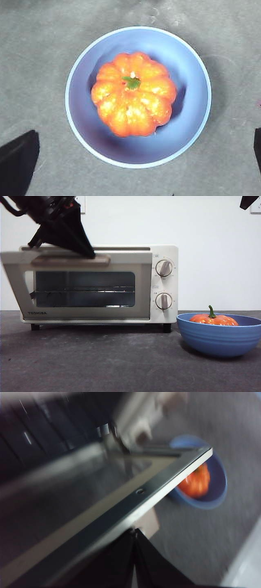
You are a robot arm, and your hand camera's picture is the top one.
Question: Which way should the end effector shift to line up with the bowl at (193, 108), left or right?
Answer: Easy: right.

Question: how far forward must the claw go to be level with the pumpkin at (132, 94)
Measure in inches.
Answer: 6.0 inches or so.

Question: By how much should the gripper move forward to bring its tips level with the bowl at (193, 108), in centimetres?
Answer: I'd say 17.2 centimetres.

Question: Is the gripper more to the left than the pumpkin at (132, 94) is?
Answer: No.

